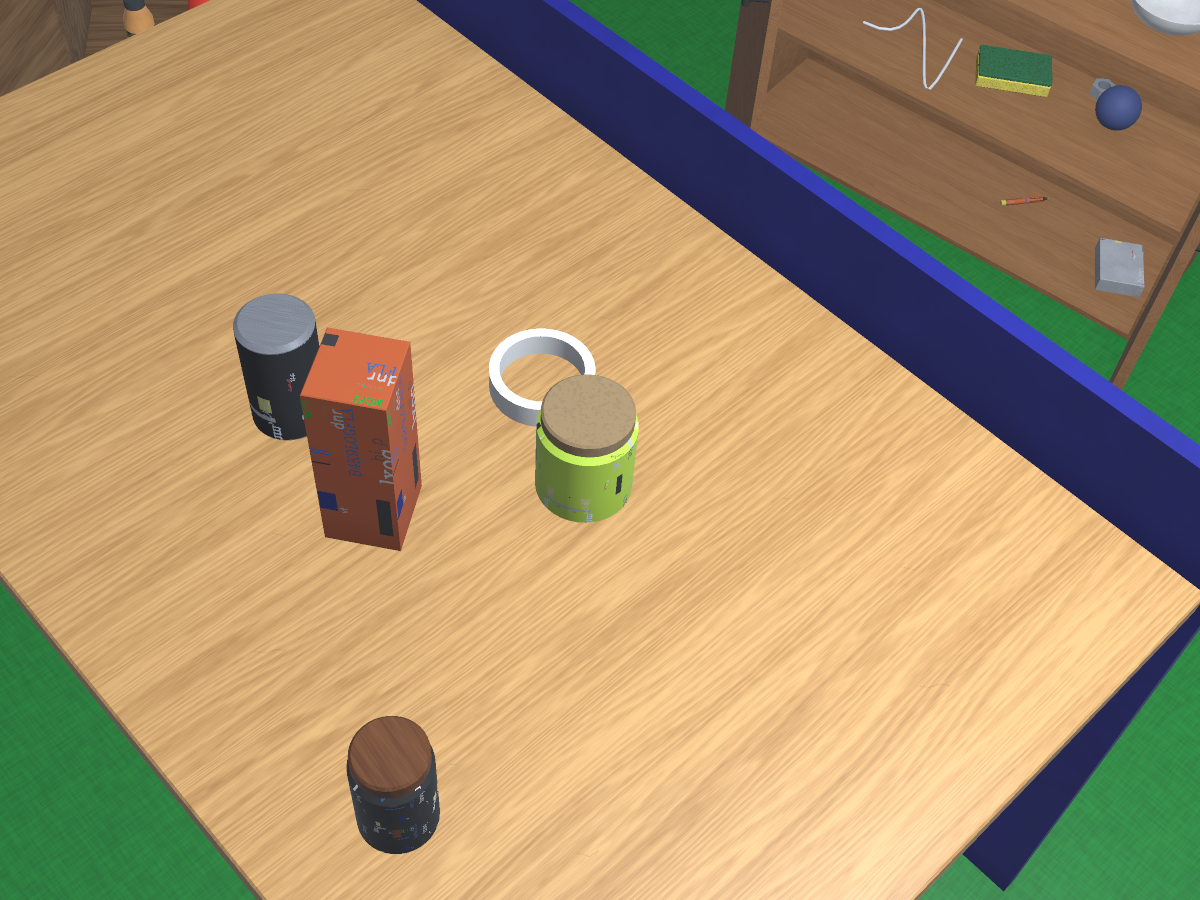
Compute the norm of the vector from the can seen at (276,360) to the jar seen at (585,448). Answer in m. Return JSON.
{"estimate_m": 0.26}
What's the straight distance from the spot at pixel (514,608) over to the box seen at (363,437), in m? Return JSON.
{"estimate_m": 0.20}
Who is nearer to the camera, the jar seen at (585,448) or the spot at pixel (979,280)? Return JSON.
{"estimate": "jar seen at (585,448)"}
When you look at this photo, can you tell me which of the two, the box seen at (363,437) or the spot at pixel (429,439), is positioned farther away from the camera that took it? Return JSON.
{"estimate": "spot at pixel (429,439)"}
